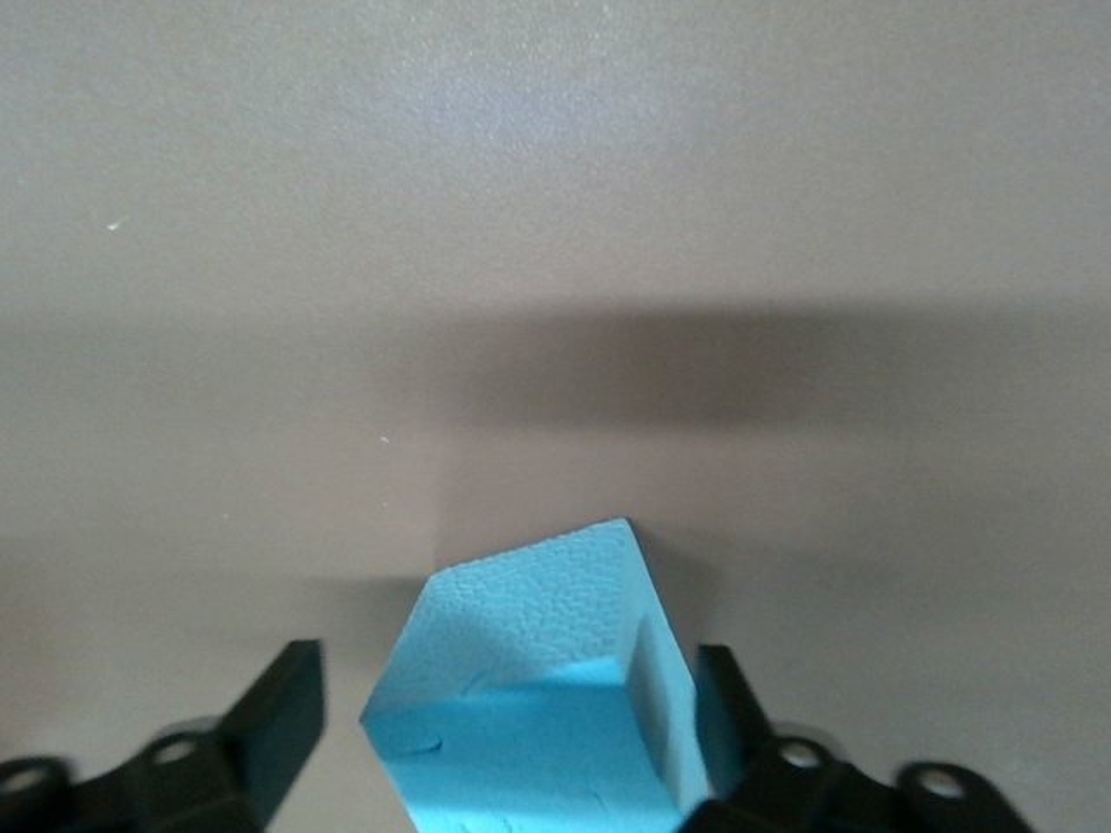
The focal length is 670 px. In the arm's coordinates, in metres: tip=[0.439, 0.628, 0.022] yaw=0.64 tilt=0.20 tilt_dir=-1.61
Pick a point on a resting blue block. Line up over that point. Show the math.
Resting blue block: at (530, 710)
Going straight down, the gripper lands at: (515, 663)
Gap right in the picture ≈ 0.008 m
Gap up in the picture ≈ 0.008 m, after correcting for the viewing angle (in raw pixels, the point is below the landing spot)
Picture right, in the arm's axes = (cos(yaw), sin(yaw)) = (cos(0.64), sin(0.64)) = (0.802, 0.597)
Picture up, in the arm's axes = (-sin(yaw), cos(yaw)) = (-0.597, 0.802)
Move = gap right × picture right + gap up × picture up = 0.008 × (0.802, 0.597) + 0.008 × (-0.597, 0.802) = (0.002, 0.011) m
Target = tip + move = (0.439, 0.628) + (0.002, 0.011) = (0.441, 0.639) m
Distance to move = √(0.002² + 0.011²) = 0.011 m
Already lined up (within 0.02 m)? 0.011 < 0.02, so yes
